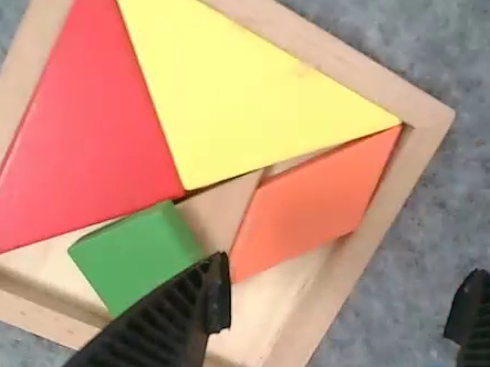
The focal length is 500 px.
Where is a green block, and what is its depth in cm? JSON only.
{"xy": [135, 251], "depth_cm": 14.5}
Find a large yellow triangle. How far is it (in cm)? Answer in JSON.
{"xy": [229, 93], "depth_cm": 14.4}
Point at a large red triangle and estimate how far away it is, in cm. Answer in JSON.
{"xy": [75, 158], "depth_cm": 14.3}
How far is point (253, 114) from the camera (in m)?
0.147
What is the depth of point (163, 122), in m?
0.144
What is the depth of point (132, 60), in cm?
13.9
